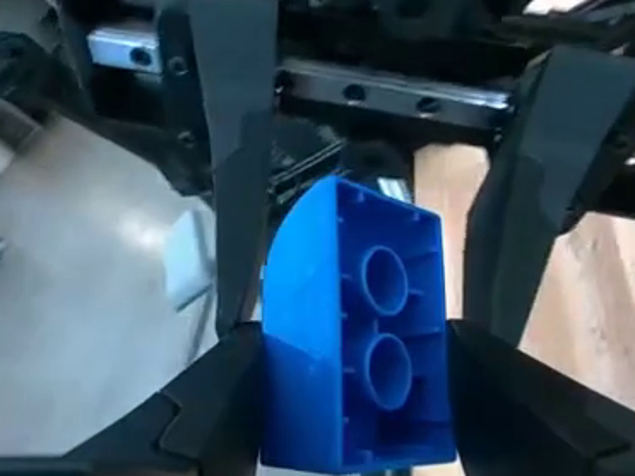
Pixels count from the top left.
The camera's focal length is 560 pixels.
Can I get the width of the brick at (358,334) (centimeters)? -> 3.5 centimeters
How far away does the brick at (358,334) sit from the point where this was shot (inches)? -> 3.7 inches
